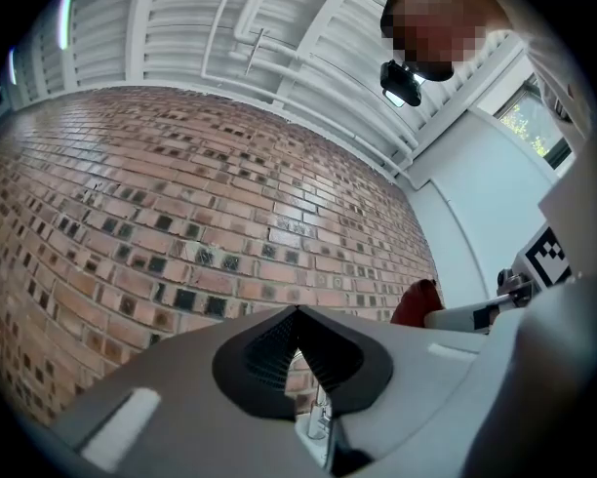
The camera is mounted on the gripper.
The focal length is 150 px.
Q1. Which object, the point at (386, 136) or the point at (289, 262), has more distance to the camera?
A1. Farther: the point at (386, 136)

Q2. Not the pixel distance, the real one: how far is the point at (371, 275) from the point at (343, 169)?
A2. approx 76.2 cm

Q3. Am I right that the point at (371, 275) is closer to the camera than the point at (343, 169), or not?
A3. yep

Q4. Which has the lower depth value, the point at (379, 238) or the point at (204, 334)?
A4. The point at (204, 334) sits closer.

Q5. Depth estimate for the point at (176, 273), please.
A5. 30.0 cm from the camera.

